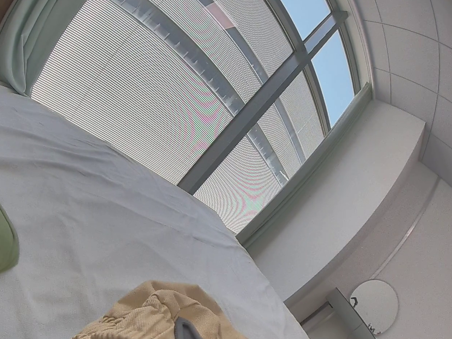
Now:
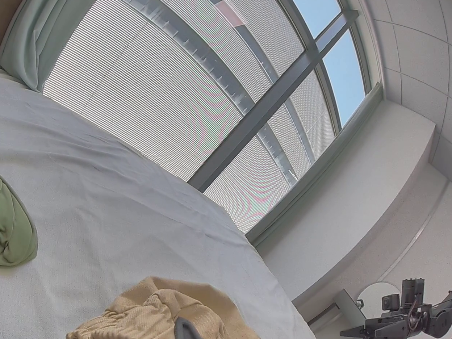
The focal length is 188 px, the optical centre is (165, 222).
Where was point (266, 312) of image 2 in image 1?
[255, 314]
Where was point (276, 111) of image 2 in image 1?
[265, 111]
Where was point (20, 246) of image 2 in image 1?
[1, 254]
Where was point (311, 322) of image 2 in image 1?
[304, 321]
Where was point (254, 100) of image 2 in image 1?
[244, 101]
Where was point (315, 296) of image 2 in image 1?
[307, 295]
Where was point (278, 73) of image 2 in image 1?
[268, 74]
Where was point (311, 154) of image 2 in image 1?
[301, 154]
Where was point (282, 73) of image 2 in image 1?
[271, 74]
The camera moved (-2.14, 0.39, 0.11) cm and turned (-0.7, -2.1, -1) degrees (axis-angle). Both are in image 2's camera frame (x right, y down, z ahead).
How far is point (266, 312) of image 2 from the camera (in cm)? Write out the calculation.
Match in image 1: (255, 314)
Lens distortion: too large to triangulate
Depth ≈ 56.8 cm
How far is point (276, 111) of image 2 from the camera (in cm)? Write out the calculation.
Match in image 1: (265, 111)
Lens distortion: too large to triangulate
Depth ≈ 120.6 cm
